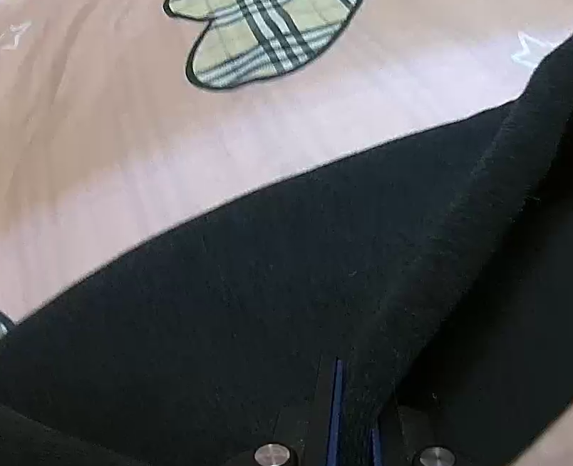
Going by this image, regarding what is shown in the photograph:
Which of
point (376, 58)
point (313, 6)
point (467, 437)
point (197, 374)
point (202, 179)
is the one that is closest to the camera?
point (467, 437)

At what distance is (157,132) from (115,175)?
40 millimetres

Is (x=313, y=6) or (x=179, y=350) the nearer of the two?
(x=179, y=350)

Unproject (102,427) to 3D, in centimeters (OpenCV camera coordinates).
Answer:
(-7.8, 7.7, 15.7)

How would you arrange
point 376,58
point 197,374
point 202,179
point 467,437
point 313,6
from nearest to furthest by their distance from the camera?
point 467,437 → point 197,374 → point 202,179 → point 376,58 → point 313,6

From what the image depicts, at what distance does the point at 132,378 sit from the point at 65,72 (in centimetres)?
30.7

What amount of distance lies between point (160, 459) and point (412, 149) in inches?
7.10

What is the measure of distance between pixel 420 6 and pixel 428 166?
0.612 ft

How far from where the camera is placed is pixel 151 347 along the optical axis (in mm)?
172

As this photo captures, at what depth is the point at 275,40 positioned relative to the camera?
0.306 meters

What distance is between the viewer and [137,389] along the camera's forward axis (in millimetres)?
163

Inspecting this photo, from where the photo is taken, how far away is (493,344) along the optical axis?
157 millimetres

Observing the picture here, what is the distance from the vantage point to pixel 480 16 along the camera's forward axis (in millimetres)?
294

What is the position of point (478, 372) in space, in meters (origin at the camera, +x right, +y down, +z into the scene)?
(0.073, 0.054, 0.152)

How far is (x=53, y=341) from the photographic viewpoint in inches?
7.03

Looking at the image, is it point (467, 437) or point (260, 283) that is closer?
point (467, 437)

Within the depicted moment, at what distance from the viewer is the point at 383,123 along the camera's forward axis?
0.802ft

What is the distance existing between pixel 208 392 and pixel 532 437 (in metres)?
0.131

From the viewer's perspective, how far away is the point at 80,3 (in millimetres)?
411

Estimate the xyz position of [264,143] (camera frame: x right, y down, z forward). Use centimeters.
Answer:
(-1.3, -5.0, 24.6)

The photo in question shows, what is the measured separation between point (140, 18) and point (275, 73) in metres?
0.189

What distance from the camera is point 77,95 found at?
32.4 centimetres
